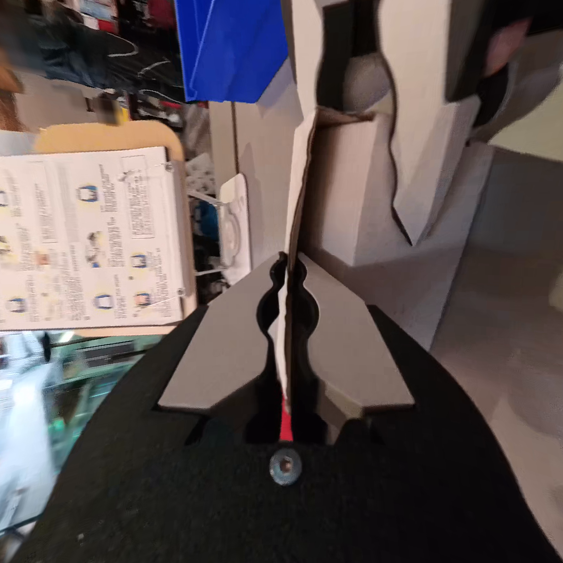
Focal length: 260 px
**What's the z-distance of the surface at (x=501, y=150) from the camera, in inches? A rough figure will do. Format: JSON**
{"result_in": 6}

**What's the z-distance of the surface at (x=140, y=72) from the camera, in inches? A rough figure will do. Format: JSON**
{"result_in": 84}

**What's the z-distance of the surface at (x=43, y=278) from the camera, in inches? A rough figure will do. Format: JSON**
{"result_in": 18}

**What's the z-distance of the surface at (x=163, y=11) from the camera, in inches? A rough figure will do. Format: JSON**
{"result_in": 142}

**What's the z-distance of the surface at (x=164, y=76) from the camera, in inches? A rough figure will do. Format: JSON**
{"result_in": 87}

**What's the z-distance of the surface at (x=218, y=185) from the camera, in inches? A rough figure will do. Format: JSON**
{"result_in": 26}

